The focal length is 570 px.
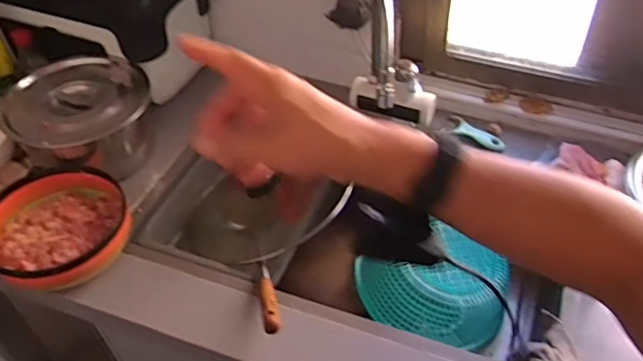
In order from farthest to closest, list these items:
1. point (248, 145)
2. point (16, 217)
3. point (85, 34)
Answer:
1. point (85, 34)
2. point (16, 217)
3. point (248, 145)

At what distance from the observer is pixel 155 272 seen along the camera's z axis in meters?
0.897

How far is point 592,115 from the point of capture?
1.024 m

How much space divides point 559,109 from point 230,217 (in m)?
0.649

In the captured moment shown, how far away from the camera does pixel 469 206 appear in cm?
39.7

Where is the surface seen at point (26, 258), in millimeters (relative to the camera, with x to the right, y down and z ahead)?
(-415, 111, 859)

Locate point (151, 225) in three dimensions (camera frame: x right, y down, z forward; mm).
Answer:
(-285, 76, 1005)

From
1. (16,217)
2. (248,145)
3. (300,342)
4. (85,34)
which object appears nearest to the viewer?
(248,145)

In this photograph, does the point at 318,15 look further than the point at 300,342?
Yes

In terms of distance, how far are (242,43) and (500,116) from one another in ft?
1.764

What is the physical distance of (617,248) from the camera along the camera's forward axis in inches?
14.12

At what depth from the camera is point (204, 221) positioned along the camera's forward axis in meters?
1.097

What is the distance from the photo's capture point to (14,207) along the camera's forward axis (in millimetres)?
924

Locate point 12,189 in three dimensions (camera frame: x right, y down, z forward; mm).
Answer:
(-479, 14, 947)

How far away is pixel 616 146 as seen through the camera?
1012 mm

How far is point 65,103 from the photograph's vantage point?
97.9 cm

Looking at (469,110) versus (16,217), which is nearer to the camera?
(16,217)

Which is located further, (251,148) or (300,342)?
(300,342)

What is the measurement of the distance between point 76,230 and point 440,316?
22.96 inches

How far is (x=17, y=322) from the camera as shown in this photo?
152.8 cm

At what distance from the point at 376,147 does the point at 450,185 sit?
0.196 ft

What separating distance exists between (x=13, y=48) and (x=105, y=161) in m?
0.317

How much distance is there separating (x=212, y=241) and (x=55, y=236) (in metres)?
0.268
